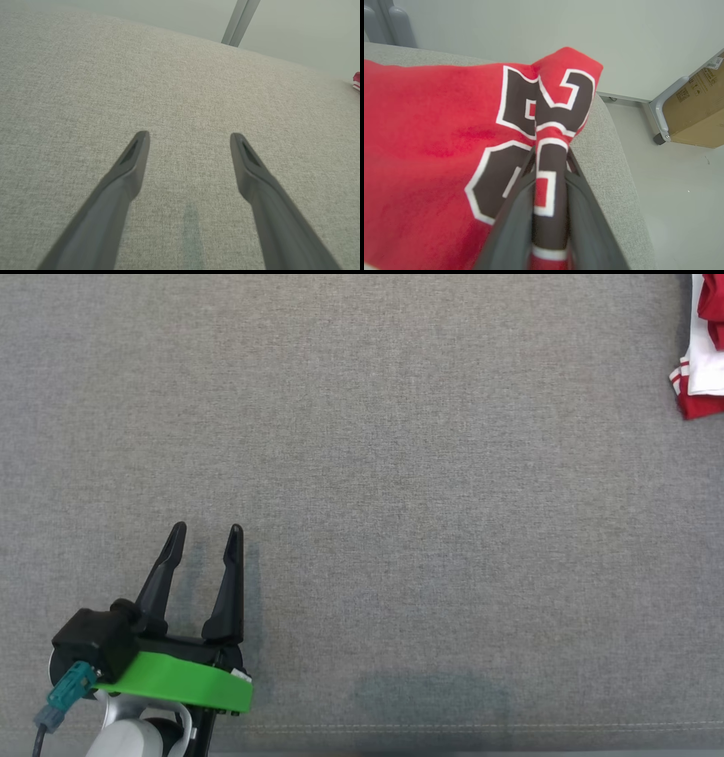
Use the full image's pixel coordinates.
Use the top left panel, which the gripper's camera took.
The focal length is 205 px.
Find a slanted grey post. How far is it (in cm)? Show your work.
Location: (243, 13)
Edges: (233, 9), (252, 17)
Span in pixels = √((252 − 233)² + (17 − 9)²) = 21 px
Actual span ≈ 6.0 cm
Distance = focal length × actual span ÷ span in pixels = 205 × 6.0 ÷ 21 = 58.6 cm
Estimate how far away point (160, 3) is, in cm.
53.8
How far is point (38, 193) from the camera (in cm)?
11.5
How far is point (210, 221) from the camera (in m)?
0.132
